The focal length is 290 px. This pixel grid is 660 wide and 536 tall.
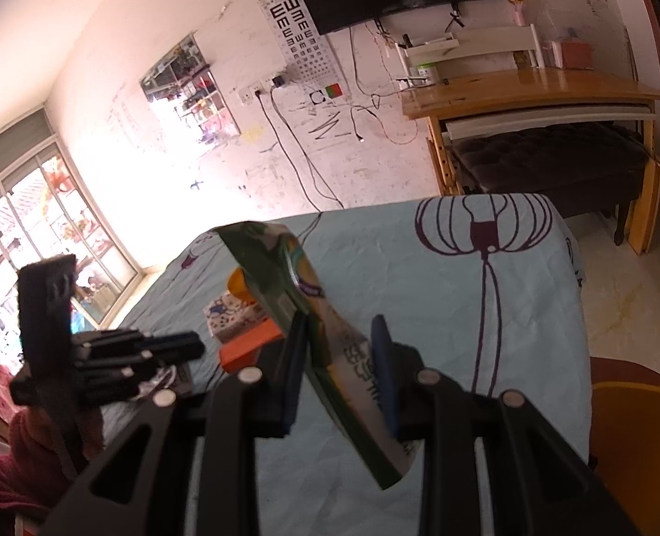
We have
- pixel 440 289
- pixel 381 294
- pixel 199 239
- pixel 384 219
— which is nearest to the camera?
pixel 440 289

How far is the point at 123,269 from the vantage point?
8.689ft

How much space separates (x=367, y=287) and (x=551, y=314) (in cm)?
14.9

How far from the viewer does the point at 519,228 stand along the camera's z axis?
0.696 feet

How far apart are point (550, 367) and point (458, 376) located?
5.9cm

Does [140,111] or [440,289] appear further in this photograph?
[140,111]

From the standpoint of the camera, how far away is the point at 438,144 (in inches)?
31.46

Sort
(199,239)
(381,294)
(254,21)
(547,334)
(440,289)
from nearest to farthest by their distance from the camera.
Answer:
(547,334) < (440,289) < (381,294) < (199,239) < (254,21)

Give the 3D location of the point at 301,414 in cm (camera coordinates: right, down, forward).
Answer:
(-2.0, 9.8, 17.2)

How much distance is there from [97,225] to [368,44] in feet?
10.244

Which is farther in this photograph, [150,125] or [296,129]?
[150,125]

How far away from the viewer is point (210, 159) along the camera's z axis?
1.732 meters

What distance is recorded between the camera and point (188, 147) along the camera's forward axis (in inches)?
66.96

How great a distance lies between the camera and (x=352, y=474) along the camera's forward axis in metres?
0.127

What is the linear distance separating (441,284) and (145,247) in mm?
3123

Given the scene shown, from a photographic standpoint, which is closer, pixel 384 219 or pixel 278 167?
pixel 384 219

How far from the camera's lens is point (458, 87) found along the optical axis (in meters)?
0.837

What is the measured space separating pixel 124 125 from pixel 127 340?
2.382 m

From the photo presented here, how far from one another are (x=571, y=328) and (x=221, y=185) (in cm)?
205.4

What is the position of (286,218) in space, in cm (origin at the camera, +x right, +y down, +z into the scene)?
(-6.5, -7.3, 41.3)

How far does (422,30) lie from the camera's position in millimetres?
948

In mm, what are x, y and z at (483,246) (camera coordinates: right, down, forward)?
(131, -18, 217)

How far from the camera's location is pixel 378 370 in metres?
0.092
